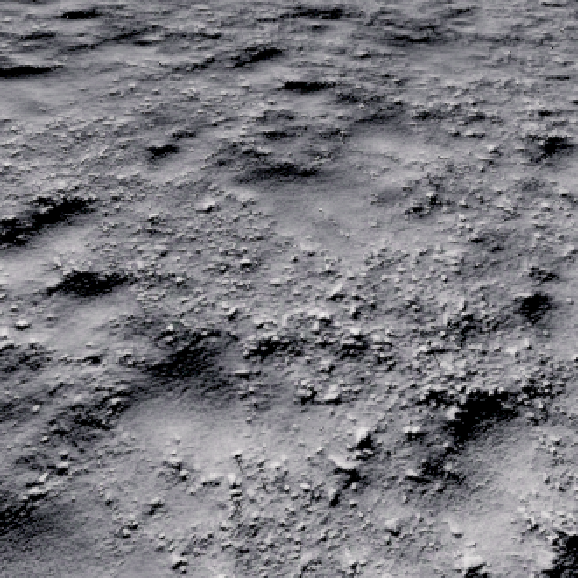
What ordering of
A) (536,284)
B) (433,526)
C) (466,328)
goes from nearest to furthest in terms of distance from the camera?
(433,526)
(466,328)
(536,284)

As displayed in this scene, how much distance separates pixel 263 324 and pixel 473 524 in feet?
6.56

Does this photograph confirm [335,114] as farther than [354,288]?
Yes

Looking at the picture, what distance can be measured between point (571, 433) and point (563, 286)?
4.88 ft

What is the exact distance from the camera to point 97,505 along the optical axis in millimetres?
3820

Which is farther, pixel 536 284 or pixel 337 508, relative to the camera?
pixel 536 284

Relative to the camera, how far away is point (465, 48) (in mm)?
8506

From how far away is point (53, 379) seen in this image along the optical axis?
4.34m

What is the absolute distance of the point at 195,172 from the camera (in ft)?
19.7

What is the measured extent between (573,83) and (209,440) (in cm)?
735

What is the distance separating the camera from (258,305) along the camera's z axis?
492cm

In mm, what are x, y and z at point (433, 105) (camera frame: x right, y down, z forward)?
(1934, -2465, 7257)

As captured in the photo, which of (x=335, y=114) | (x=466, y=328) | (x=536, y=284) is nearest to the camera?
(x=466, y=328)

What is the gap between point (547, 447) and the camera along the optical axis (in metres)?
4.32

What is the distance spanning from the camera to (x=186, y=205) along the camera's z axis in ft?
18.5

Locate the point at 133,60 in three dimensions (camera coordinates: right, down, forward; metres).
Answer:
(-2.23, -3.28, 7.50)

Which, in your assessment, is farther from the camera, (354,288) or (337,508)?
(354,288)

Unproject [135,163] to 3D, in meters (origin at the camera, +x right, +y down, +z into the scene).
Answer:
(-1.71, -1.40, 6.01)

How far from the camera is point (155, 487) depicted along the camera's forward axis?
392 cm

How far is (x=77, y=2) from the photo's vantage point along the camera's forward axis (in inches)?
342

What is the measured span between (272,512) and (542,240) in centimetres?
372

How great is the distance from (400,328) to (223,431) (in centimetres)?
170

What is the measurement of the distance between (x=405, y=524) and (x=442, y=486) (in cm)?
38
